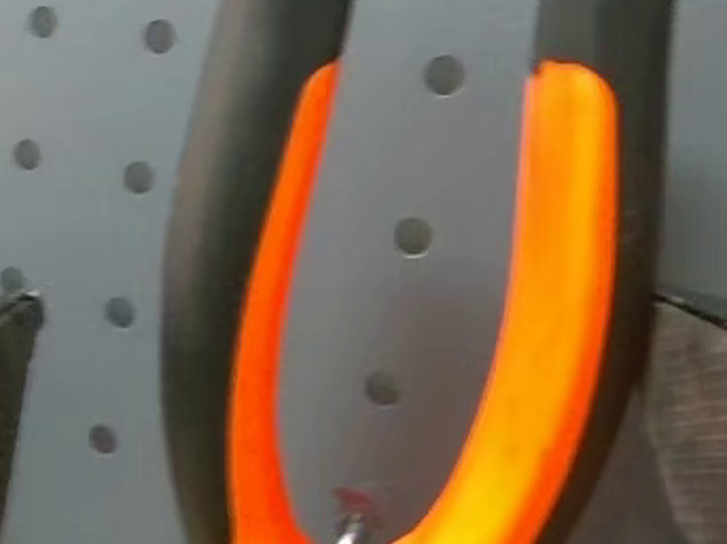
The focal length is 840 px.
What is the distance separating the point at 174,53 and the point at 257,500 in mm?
80

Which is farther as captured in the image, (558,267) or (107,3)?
(107,3)

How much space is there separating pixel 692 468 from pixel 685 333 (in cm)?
1.4

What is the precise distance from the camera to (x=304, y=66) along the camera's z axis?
3.10 inches

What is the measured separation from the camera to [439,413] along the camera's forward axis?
128 mm

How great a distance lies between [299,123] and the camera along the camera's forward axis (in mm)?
80

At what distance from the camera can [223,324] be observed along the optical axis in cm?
8.3

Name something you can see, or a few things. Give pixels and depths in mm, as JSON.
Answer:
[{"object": "orange-and-black pliers", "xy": [259, 373], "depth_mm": 87}]

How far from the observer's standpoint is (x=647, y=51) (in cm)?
8.6

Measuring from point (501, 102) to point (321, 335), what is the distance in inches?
1.75

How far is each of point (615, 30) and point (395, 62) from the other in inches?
1.89

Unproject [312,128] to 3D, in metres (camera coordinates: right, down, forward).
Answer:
(-0.005, -0.014, 0.081)

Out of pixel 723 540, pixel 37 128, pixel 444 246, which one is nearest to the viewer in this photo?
pixel 723 540

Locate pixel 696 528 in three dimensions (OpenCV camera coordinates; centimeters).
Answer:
(3.3, 2.6, 8.9)

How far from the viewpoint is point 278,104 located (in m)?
0.079

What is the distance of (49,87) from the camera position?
0.145 meters

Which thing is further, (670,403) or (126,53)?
(126,53)

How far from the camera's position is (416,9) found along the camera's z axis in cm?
12.6
